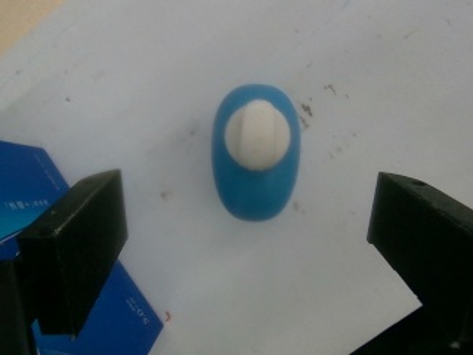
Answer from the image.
1. Any idea how wide the white cap is (cm)? Digits only.
3.2
